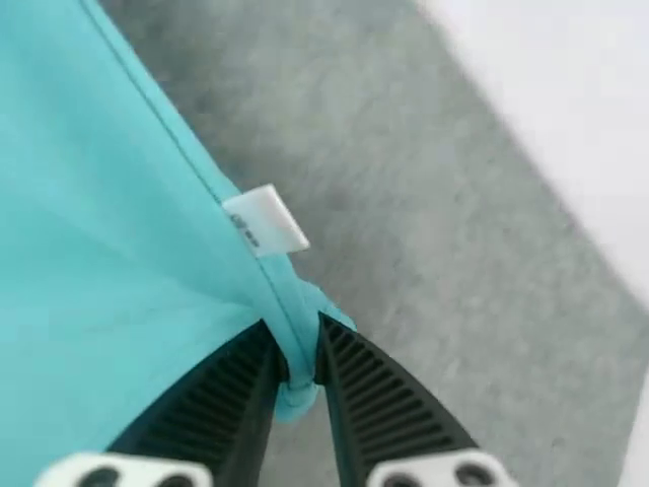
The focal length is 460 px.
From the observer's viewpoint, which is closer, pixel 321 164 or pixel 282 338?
pixel 282 338

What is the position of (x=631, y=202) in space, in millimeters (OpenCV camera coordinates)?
(227, -32, 351)

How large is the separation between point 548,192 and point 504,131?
0.069 metres

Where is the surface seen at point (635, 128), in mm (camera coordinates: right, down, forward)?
(202, -78, 307)

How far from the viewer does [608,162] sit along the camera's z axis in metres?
0.336

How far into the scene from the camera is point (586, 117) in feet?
1.048

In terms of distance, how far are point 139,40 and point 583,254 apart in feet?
1.306

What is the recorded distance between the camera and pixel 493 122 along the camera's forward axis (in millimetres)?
356

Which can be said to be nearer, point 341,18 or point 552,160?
point 341,18

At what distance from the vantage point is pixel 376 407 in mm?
93

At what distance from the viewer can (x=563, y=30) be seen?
286 millimetres

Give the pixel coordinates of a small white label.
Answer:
[262, 220]

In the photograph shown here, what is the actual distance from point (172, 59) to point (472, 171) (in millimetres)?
222

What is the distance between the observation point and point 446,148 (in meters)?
0.332

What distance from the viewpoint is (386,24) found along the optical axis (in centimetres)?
30.3

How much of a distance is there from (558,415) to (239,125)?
356 millimetres

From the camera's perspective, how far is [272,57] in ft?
0.835
